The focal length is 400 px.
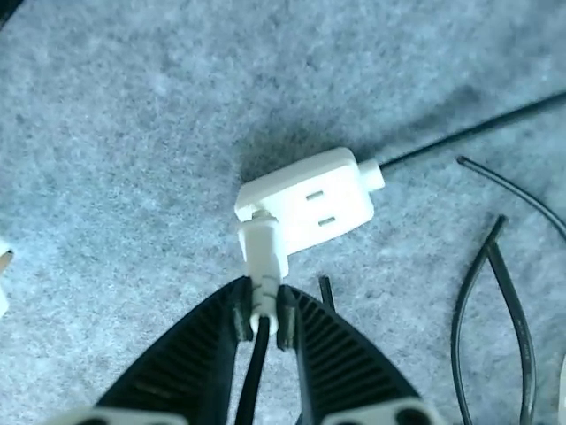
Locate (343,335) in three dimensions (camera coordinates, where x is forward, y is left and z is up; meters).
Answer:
(0.098, -0.012, -0.030)

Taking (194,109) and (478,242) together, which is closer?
(194,109)

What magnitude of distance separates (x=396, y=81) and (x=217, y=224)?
93 millimetres

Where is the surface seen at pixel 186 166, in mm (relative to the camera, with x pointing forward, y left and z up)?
(161, 43, 19)

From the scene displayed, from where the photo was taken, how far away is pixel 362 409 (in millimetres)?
76

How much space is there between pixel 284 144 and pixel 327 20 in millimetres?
46

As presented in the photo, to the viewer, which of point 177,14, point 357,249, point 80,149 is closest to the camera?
point 177,14

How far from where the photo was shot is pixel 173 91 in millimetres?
147

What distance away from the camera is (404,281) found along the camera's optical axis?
0.187m

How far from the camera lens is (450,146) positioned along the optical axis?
0.507 feet

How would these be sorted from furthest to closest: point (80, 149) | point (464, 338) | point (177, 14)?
point (464, 338)
point (80, 149)
point (177, 14)

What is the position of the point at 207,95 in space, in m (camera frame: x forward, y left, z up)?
(0.147, 0.032, 0.043)

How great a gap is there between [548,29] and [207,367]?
149mm

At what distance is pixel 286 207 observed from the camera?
5.84 inches

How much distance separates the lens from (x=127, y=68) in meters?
0.143

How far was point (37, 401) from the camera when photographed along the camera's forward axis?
23.1cm

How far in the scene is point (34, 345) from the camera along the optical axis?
0.212 meters

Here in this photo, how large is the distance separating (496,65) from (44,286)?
0.706 feet

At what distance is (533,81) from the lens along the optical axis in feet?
0.466

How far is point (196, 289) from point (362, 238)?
82mm

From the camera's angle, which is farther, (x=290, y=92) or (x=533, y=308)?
(x=533, y=308)

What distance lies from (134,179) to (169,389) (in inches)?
4.06
